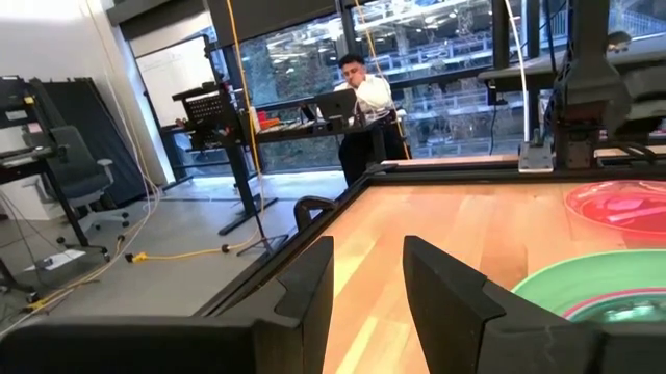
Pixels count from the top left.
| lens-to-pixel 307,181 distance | 12.3 ft |
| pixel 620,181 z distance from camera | 1.6 ft |
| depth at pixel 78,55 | 12.6 ft |
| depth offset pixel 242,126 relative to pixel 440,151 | -2.9 ft |
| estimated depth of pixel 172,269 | 8.1 ft |
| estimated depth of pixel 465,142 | 10.6 ft |
